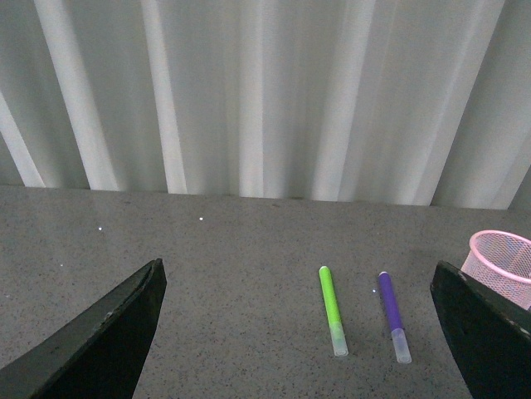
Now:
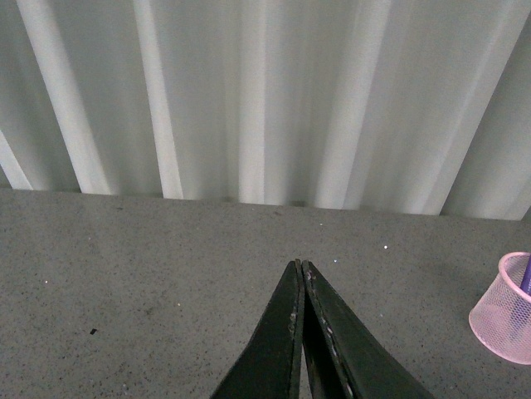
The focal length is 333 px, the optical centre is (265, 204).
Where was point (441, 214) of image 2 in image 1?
[431, 205]
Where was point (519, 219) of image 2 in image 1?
[505, 208]
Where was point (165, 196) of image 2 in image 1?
[170, 191]
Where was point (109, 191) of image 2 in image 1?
[118, 187]
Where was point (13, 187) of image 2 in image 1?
[26, 185]
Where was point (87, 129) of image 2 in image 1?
[98, 127]
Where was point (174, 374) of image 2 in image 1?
[182, 340]
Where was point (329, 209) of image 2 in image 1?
[325, 201]
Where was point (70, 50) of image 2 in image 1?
[84, 54]
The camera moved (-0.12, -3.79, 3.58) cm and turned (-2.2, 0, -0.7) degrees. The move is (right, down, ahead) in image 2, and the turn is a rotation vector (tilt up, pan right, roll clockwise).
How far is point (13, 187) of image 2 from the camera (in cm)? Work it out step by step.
In image 1: (26, 185)
Lens distortion: small
Without the rotation = (26, 185) rotated by (2.2, 0, 0.7) degrees = (26, 169)
Parallax in y = 169 - 187 = -18 px
Pixels from centre = 169 - 204 = -35 px
Depth = (focal length * move down - pixels from centre * move ahead) / parallax = (333 * (-3.79) - (-35) * 3.58) / (-18) = (-1262.07 - (-125.3)) / (-18) = -1136.77 / (-18) = 63.2 cm
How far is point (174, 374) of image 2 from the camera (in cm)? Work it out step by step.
In image 1: (182, 340)
Lens distortion: small
Without the rotation = (182, 340) rotated by (2.2, 0, 0.7) degrees = (182, 324)
Parallax in y = 324 - 374 = -50 px
Pixels from centre = 324 - 204 = 120 px
Depth = (focal length * move down - pixels from centre * move ahead) / parallax = (333 * (-3.79) - 120 * 3.58) / (-50) = (-1262.07 - 429.6) / (-50) = -1691.67 / (-50) = 33.8 cm
